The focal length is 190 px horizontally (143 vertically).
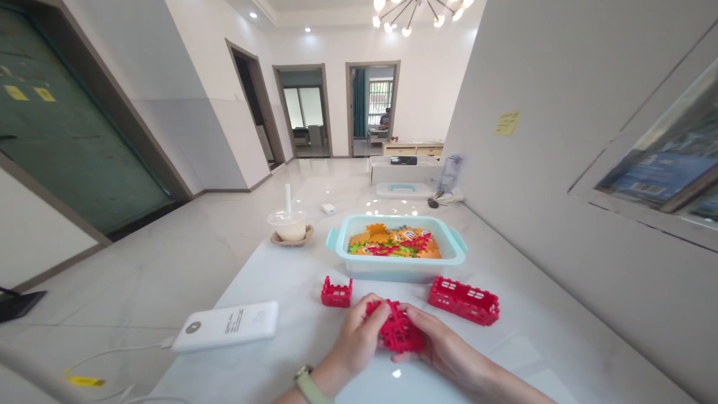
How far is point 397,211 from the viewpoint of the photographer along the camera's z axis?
3.916m

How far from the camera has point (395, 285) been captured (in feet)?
1.346

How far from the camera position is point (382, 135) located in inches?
194.40

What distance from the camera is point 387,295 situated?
1.265ft

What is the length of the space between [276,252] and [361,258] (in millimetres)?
271

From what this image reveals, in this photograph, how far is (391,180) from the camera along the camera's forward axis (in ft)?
3.266

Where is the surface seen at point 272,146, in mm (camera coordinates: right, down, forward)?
(-1761, -1480, 3823)

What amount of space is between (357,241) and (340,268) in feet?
0.312

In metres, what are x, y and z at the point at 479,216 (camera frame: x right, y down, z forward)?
(0.416, 0.066, 0.684)

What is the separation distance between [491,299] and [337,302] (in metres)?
0.276

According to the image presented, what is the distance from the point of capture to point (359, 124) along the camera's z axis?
648.3cm

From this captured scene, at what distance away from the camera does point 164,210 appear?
243.7cm

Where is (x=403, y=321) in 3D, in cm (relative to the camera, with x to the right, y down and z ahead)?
(6.3, 22.6, 27.3)

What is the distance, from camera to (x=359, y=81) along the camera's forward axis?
5.874m

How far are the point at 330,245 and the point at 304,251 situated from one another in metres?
0.150

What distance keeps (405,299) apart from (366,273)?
9.7 centimetres

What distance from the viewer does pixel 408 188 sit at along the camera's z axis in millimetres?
918
